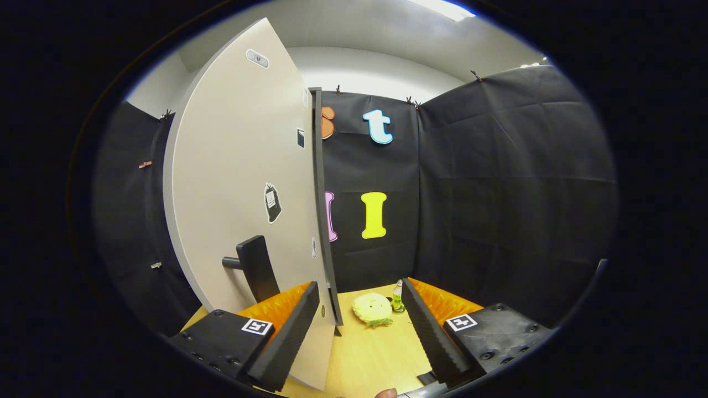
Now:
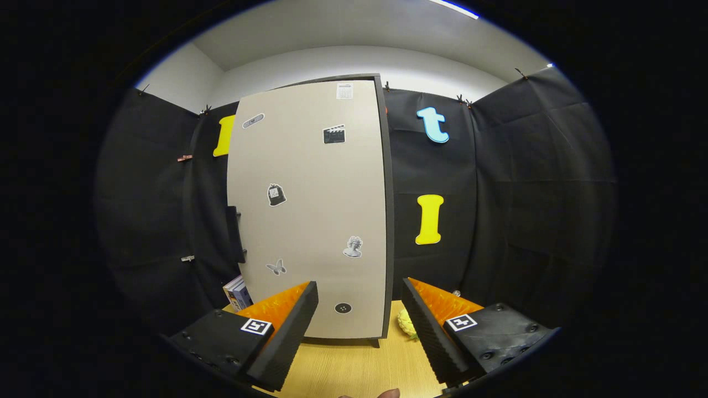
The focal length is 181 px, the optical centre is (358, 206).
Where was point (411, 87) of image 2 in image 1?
[362, 89]
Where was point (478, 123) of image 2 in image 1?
[423, 124]
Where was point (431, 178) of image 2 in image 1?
[374, 177]
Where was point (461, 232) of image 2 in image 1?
[405, 226]
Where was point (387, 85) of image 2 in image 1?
[338, 89]
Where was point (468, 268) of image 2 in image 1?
[416, 258]
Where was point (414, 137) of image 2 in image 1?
[358, 139]
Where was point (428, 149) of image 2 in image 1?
[372, 150]
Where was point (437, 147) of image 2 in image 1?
[381, 148]
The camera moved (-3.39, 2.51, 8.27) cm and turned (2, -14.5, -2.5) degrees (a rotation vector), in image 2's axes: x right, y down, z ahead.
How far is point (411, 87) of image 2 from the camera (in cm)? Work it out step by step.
In image 1: (362, 89)
Lens distortion: too large to triangulate
Estimated depth ≈ 89.0 cm
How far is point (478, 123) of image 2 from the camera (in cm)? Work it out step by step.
In image 1: (423, 124)
Lens distortion: too large to triangulate
Estimated depth ≈ 85.6 cm
